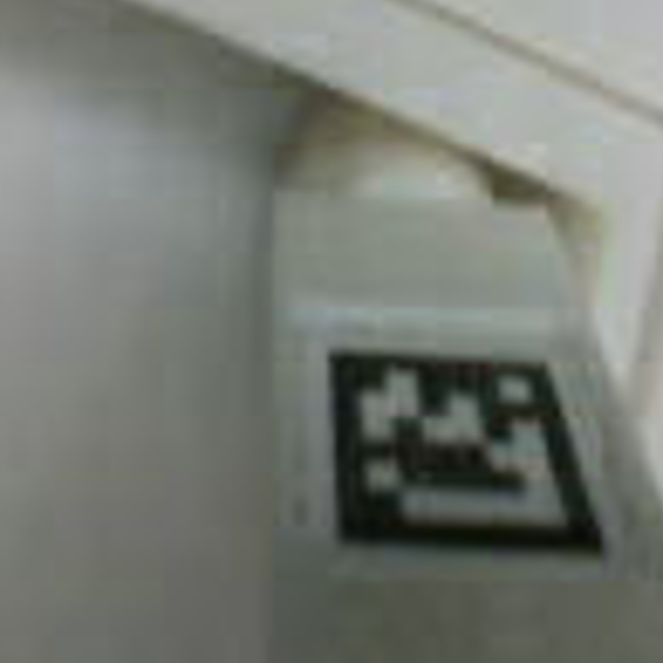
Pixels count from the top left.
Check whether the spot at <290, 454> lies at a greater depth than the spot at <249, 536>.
No
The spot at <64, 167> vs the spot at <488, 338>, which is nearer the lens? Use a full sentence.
Depth-wise, of the spot at <64, 167> and the spot at <488, 338>, the nearer is the spot at <488, 338>.
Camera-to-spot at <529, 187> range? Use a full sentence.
The image puts the spot at <529, 187> at a depth of 124 millimetres.
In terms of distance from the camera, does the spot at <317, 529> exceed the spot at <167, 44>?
No
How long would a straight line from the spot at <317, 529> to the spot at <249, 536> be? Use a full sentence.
The distance separating the spot at <317, 529> and the spot at <249, 536> is roughly 78 millimetres.
